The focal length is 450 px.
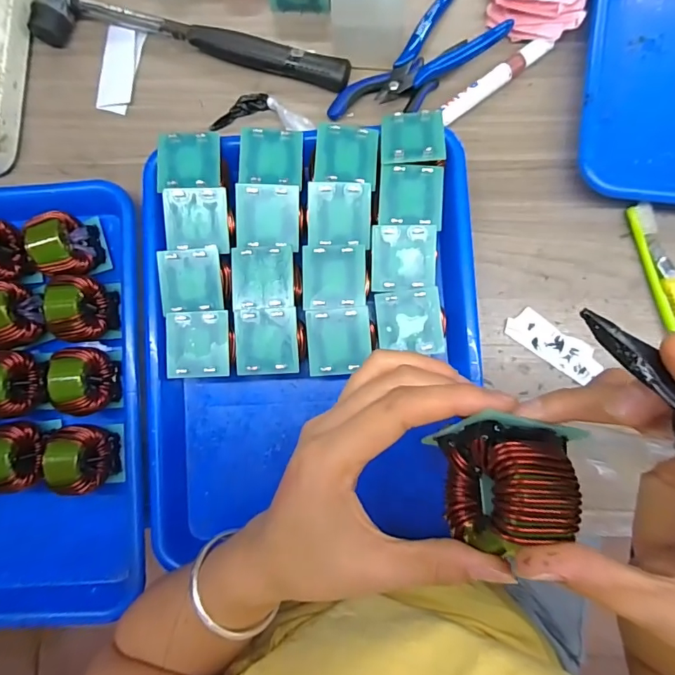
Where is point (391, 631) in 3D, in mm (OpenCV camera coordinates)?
(31, 172, 265)

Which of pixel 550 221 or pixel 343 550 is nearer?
pixel 343 550

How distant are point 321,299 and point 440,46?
0.25m

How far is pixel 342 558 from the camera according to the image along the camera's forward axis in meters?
0.17

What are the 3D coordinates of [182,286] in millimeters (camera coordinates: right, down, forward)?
(-112, -37, 329)

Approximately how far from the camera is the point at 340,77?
0.36 meters

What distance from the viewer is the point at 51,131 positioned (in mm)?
393

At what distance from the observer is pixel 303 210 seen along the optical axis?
12.86 inches

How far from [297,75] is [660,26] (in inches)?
11.82

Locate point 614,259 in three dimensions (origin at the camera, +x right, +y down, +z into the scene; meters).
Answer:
(0.221, -0.063, 0.363)

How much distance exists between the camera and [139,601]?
1.032 ft

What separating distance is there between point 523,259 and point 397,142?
0.451ft

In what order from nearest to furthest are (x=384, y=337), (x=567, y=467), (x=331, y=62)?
(x=567, y=467) → (x=384, y=337) → (x=331, y=62)

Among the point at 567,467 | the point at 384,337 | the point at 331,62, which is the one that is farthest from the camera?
the point at 331,62

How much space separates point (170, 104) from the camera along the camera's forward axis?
0.39 meters

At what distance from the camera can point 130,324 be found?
346 millimetres

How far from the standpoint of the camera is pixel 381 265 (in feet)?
1.06

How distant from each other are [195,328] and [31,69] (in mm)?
288

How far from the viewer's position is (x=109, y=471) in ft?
1.15

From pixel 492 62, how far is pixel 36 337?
42.6 centimetres

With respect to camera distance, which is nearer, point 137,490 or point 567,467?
point 567,467

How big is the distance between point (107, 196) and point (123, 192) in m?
0.01

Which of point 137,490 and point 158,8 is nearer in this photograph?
point 137,490
